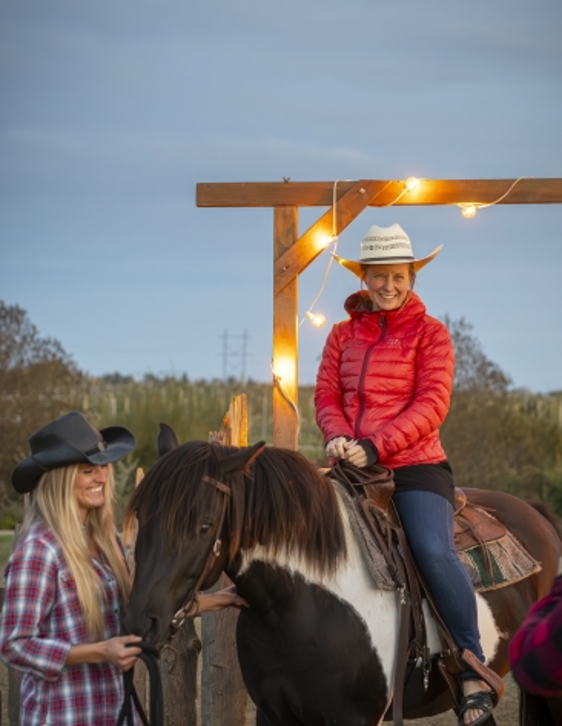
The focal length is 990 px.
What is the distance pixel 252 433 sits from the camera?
64.0ft

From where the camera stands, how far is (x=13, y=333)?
55.7 feet

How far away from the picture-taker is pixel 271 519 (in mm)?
3442

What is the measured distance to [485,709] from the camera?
396 centimetres

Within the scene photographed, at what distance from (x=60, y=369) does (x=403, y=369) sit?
1374cm

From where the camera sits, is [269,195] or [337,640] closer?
[337,640]

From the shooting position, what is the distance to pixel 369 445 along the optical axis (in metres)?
4.03

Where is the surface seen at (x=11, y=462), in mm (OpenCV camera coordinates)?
(-4559, 1692, 16840)

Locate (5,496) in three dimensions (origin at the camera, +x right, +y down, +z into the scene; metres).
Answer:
(-4.68, 2.27, 16.87)

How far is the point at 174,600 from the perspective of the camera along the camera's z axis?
3.01 m

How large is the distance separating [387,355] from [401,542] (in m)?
0.81

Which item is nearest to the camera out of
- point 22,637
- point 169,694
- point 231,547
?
point 22,637

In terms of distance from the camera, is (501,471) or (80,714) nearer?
(80,714)

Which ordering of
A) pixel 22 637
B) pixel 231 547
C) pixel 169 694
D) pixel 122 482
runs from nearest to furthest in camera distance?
pixel 22 637, pixel 231 547, pixel 169 694, pixel 122 482

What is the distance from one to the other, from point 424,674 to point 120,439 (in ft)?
5.26

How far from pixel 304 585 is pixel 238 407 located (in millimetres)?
1479

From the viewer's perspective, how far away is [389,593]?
3.82 meters

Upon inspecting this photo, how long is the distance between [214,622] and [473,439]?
12010 millimetres

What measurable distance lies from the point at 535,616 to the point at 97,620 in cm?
143

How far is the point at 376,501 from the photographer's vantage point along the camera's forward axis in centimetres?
397

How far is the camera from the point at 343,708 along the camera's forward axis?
3.58 meters

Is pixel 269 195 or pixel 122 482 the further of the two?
pixel 122 482

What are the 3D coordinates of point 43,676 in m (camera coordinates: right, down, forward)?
(-0.67, 0.88, 2.77)
